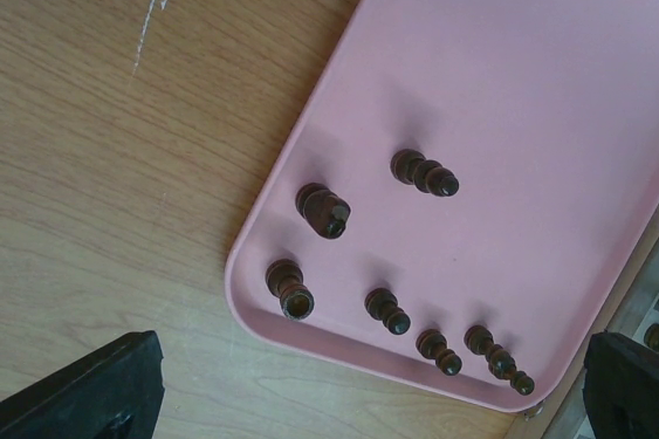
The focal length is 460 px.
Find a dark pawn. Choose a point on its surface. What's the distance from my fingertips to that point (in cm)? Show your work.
Where the fingertips would meet: at (373, 360), depth ~ 9.5 cm
Dark pawn: at (412, 169), depth ~ 20.7 cm
Forward = object depth - fingertip depth = 20.7 - 9.5 = 11.2 cm
Right of the fingertips ~ 1.8 cm
Down from the fingertips ~ -4.6 cm
Distance = sqrt(forward**2 + right**2 + down**2) = sqrt(11.2**2 + 1.8**2 + (-4.6)**2) = 12.2 cm
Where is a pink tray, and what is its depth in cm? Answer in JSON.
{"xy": [550, 53], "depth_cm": 23.9}
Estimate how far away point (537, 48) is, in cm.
23.5
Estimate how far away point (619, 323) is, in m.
0.28
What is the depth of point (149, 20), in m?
0.17
